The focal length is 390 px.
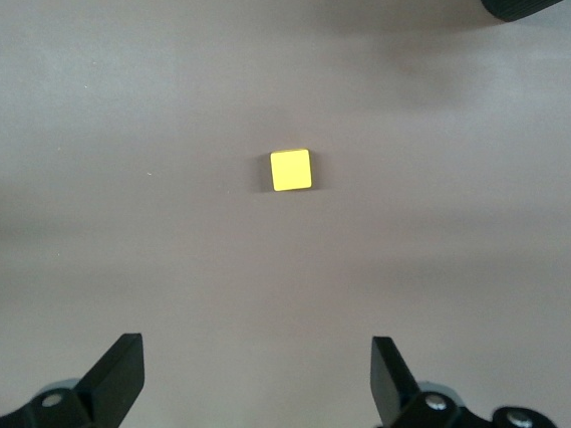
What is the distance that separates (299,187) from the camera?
50.9 centimetres

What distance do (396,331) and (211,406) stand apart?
1.071 ft

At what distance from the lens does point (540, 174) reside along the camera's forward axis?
55.5 centimetres

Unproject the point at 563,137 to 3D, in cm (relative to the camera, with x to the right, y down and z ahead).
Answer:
(39.5, -10.9, 54.3)

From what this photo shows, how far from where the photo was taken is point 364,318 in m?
0.607

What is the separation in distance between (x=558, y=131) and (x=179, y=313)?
618 millimetres

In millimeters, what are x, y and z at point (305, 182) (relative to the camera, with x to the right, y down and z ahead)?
(26, -42, 508)

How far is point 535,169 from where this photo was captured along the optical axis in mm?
553

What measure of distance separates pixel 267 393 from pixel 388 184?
387 millimetres

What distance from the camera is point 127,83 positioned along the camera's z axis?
1.726 ft

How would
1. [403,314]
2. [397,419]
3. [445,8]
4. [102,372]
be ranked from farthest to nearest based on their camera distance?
[403,314]
[445,8]
[102,372]
[397,419]

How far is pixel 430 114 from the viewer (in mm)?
536

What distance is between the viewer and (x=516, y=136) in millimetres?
542

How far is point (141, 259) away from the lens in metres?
0.584

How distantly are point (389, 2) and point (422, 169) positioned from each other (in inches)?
9.01

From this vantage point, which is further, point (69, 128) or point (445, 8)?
point (69, 128)

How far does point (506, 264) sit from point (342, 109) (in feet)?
1.125

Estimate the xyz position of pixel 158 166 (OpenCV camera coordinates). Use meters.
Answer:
(-0.182, -0.068, 0.552)

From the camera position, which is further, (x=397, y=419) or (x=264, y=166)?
(x=264, y=166)

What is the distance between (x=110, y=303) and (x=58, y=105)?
0.984 ft

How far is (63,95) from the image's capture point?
529mm

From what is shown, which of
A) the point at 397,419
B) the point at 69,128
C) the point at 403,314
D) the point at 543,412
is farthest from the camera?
the point at 543,412
